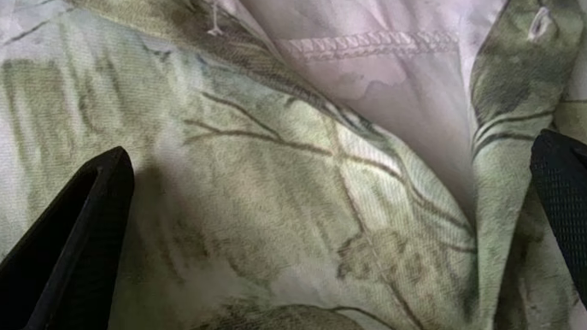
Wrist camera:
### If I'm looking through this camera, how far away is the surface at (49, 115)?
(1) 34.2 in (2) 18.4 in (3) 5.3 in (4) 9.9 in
(3) 5.3 in

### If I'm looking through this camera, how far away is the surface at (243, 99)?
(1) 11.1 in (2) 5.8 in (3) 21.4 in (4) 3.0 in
(2) 5.8 in

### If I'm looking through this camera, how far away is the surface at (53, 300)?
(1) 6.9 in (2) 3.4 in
(2) 3.4 in

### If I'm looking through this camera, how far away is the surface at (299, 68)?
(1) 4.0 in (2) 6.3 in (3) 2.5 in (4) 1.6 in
(2) 6.3 in

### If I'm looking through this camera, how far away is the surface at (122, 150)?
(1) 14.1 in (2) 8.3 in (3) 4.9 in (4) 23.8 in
(3) 4.9 in

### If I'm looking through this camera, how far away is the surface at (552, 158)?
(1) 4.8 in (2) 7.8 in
(1) 4.8 in

